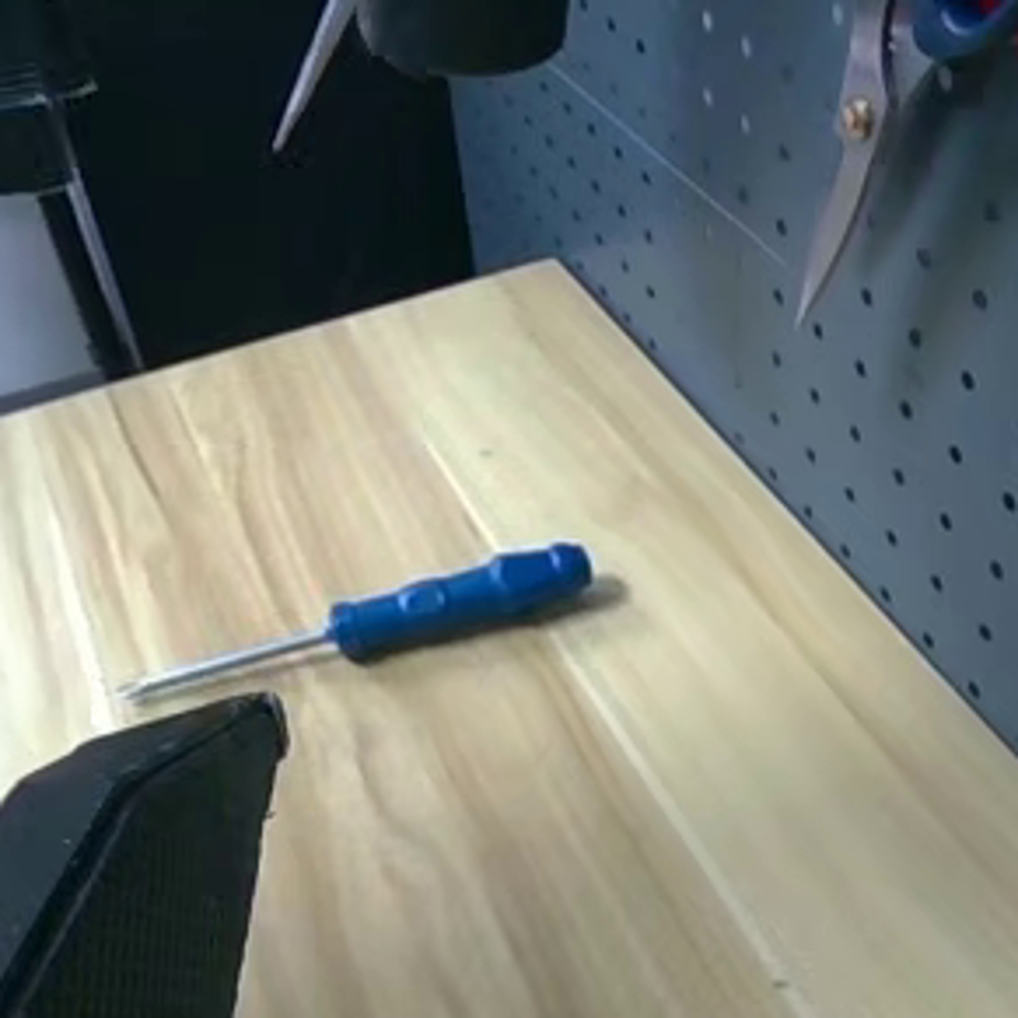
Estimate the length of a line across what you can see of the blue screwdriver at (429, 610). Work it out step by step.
Physical span ≈ 15.2 cm
Edge pixels: (136, 698), (589, 563)
Span in the image = √((589 − 136)² + (698 − 563)²) = 473 px
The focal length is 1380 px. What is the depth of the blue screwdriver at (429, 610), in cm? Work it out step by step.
Distance = focal length × physical span / span in the image = 1380 × 15.2 / 473 = 44.3 cm
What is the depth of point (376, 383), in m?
0.569
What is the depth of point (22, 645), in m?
0.464
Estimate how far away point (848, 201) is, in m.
0.332
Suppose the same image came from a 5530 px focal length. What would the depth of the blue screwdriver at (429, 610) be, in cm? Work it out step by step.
Distance = focal length × physical span / span in the image = 5530 × 15.2 / 473 = 177.7 cm
